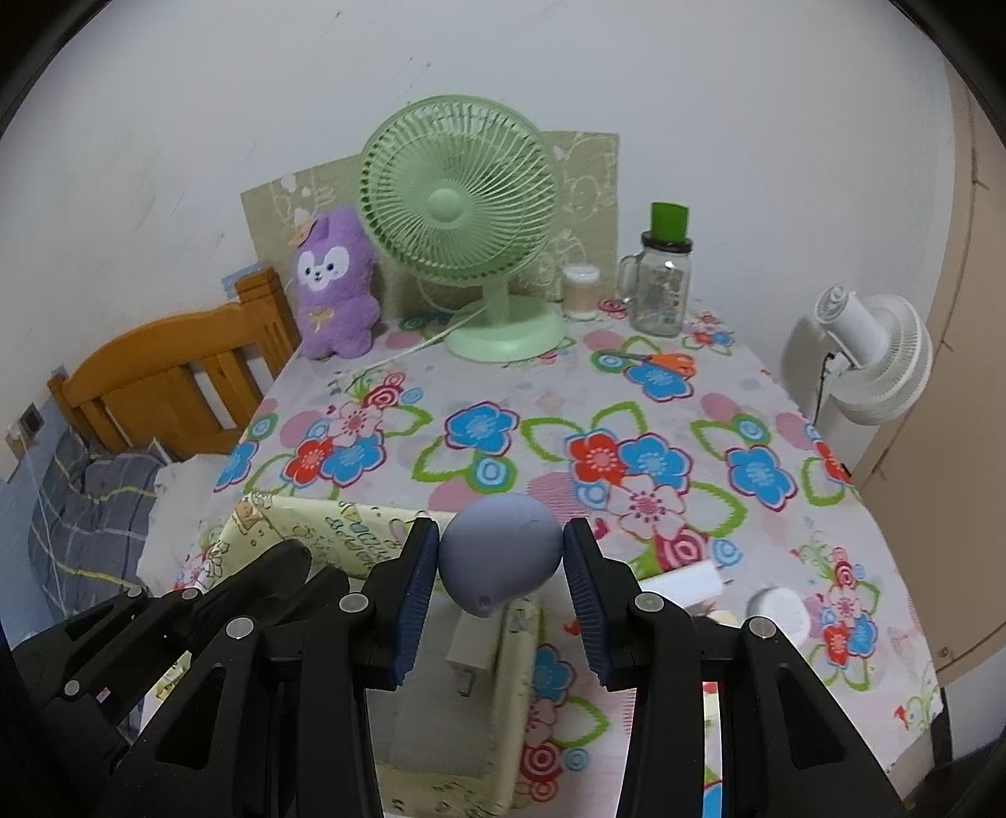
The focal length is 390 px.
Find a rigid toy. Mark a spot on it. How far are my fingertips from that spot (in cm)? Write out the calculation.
Where the fingertips would meet: pixel (502, 537), depth ≈ 12.9 cm
Rigid toy: pixel (500, 549), depth ≈ 11.5 cm
Forward = object depth - fingertip depth = 11.5 - 12.9 = -1.4 cm
Right of the fingertips ≈ -0.1 cm
Down from the fingertips ≈ 0.0 cm
Straight-line distance = √(forward² + right² + down²) = √((-1.4)² + (-0.1)² + 0.0²) = 1.4 cm
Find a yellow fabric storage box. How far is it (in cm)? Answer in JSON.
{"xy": [302, 529], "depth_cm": 22.4}
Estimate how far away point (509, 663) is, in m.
0.14
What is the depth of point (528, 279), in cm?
58.6
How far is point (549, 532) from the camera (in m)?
0.12
